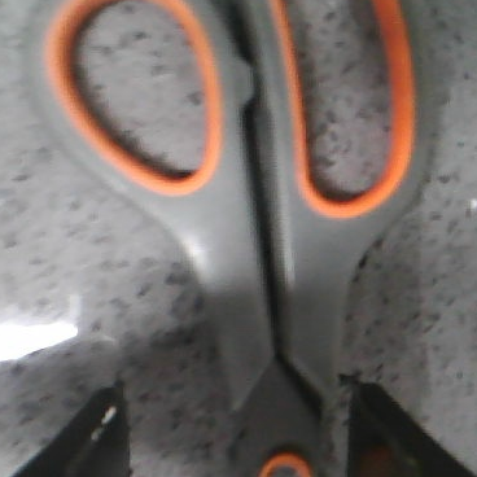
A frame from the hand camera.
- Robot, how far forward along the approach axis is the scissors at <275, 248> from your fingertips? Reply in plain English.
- In the gripper's forward direction, the gap from the tips to the scissors at <275, 248> measures 2.2 centimetres.
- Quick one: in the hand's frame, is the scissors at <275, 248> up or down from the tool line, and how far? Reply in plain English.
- The gripper's vertical error to the scissors at <275, 248>, expressed in its own frame, is 2.8 centimetres up.
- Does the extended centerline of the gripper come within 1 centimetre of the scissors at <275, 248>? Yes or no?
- No.
